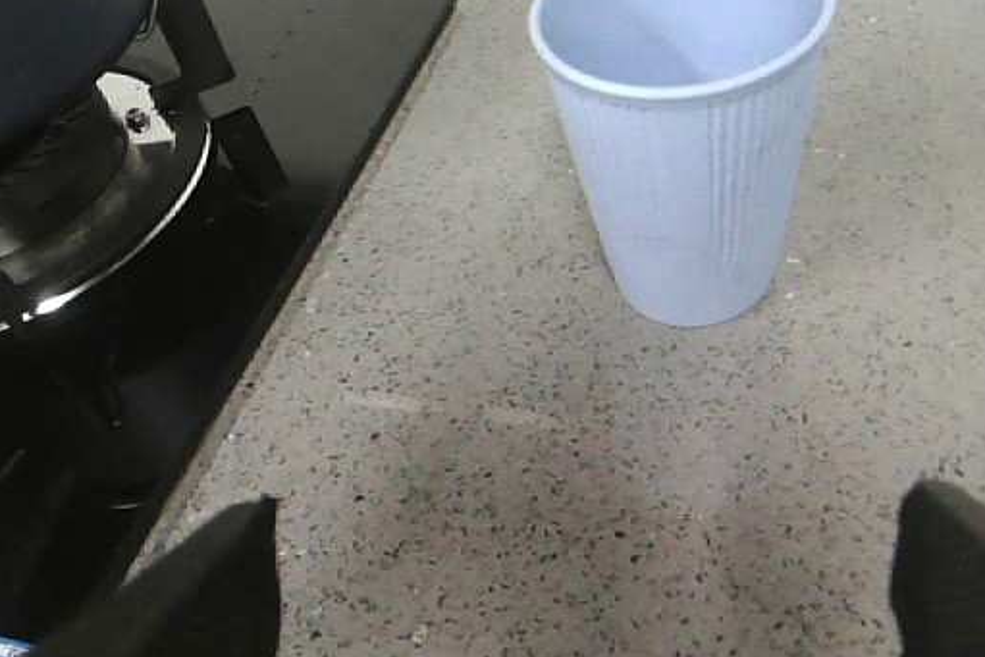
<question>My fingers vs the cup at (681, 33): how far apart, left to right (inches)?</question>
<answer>Right: 1.2 inches.</answer>
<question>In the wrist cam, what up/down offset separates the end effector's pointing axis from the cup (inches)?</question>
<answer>Up: 1.8 inches.</answer>
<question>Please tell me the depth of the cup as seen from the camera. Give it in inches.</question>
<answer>11.8 inches.</answer>
